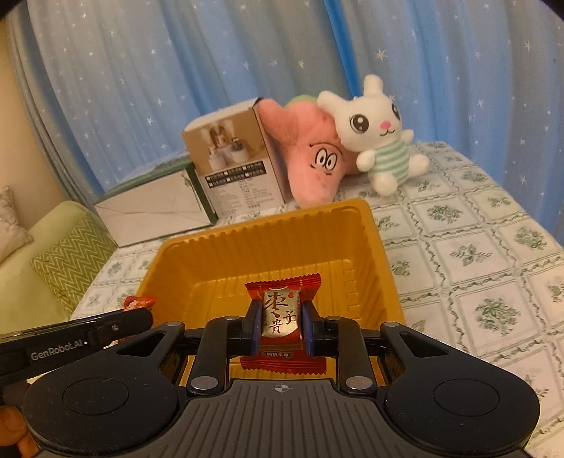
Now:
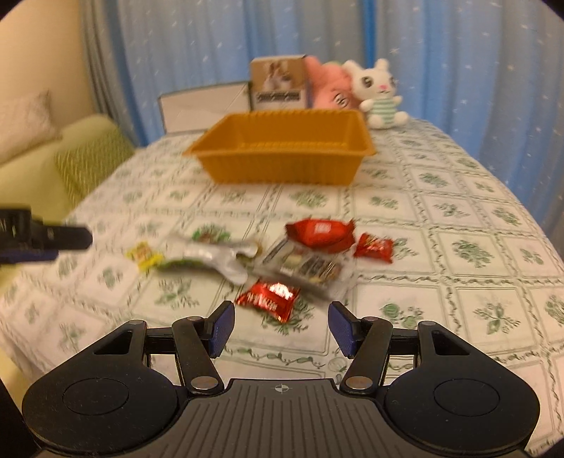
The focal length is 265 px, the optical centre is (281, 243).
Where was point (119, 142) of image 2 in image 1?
[92, 229]
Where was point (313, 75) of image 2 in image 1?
[276, 128]
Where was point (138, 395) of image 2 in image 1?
on the gripper
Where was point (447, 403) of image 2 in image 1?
on the gripper
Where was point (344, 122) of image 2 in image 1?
[342, 228]
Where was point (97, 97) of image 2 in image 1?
[61, 180]
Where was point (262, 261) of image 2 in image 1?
out of view
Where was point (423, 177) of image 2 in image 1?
[480, 316]
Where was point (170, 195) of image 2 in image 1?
hidden
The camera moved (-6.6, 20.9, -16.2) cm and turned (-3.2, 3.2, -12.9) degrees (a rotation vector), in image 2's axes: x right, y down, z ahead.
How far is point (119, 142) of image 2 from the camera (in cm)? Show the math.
Match in image 1: (92, 229)
Lens distortion: too large to triangulate
Estimated depth ≈ 111.8 cm
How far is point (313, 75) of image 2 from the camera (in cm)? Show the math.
Match in image 1: (276, 128)
Lens distortion: too large to triangulate
Estimated depth ≈ 55.4 cm
